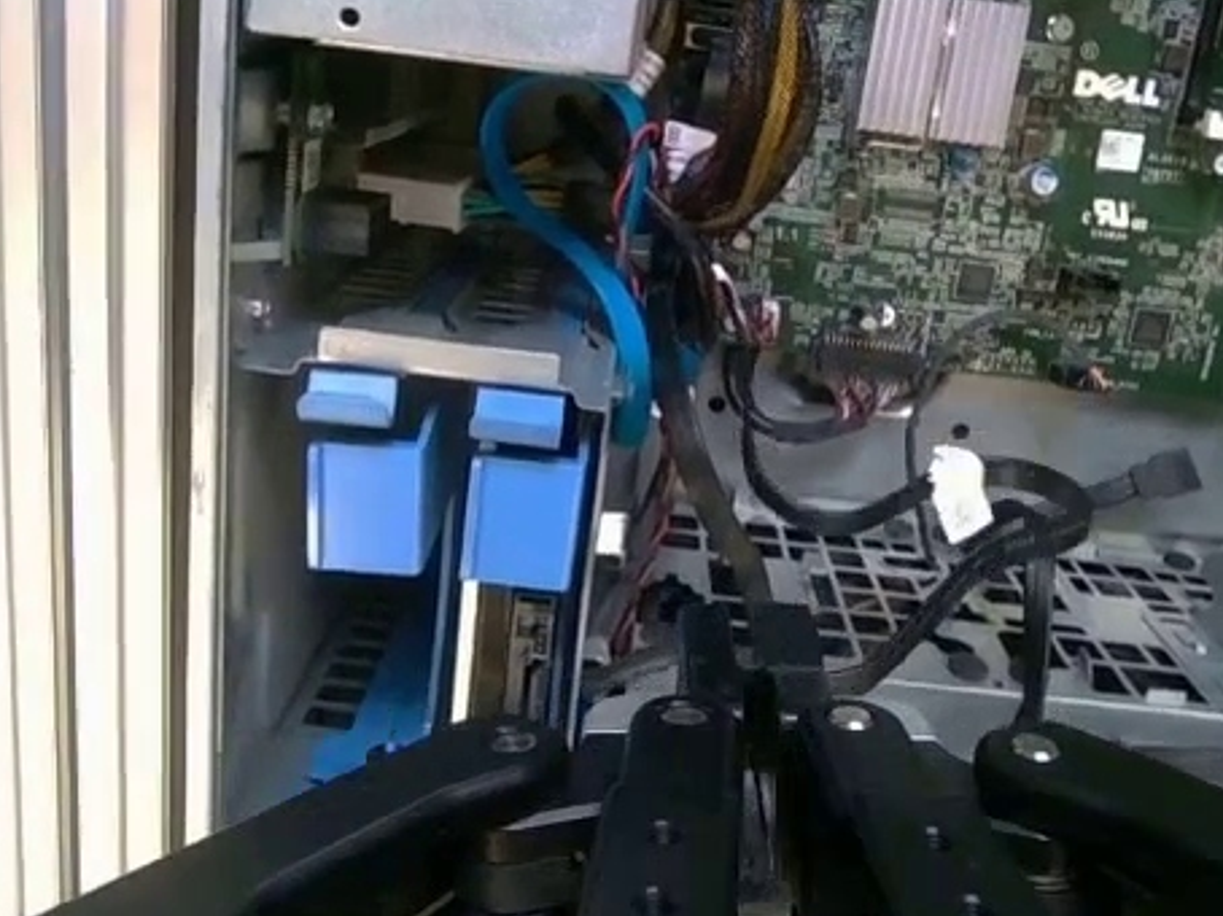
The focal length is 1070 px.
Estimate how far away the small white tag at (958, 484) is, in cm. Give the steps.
Actual span ≈ 2.6 cm
Opposite edges: (952, 449), (967, 537)
Apparent span = sqrt((967 - 952)^2 + (537 - 449)^2) = 89 px
Depth = focal length * actual span / apparent span = 1070 * 2.6 / 89 = 31.3 cm
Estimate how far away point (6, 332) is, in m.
0.18
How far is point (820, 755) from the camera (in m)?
0.10
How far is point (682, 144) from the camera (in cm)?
27.0
